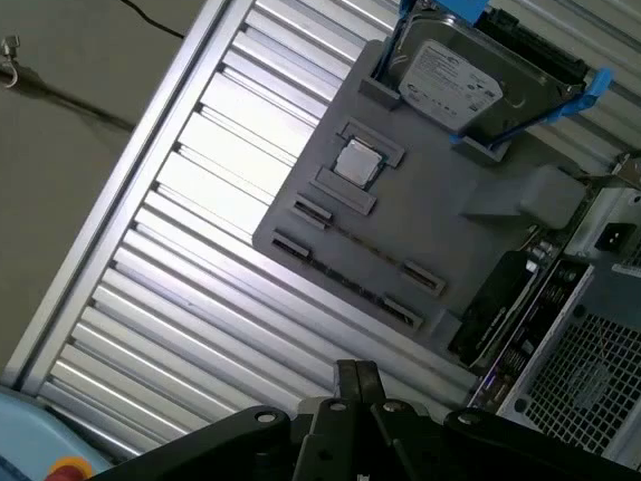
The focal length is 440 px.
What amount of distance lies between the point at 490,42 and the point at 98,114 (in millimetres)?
1139

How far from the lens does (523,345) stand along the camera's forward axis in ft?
1.176

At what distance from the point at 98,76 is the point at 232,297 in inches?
38.80

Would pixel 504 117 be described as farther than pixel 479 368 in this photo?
No

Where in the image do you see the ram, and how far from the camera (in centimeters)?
[509,300], 31.0 centimeters

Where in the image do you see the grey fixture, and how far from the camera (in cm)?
(414, 234), 37.8 cm

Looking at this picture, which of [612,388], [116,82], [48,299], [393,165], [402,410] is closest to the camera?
[402,410]

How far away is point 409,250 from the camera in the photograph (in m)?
0.379

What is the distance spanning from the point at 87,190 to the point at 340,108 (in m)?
0.987

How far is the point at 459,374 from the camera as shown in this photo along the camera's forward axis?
395 millimetres

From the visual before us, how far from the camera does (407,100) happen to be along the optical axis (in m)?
0.358

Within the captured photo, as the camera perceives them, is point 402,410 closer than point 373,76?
Yes

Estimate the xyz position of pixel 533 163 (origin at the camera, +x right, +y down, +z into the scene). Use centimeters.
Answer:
(18.2, -6.6, 37.4)

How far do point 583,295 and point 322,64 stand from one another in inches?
10.97

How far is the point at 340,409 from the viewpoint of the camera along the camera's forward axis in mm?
115

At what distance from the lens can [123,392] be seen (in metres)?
0.399

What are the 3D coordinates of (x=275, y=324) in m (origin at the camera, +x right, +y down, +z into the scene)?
(-0.040, 0.074, 0.393)

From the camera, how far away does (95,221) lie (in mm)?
383

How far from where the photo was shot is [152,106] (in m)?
0.380
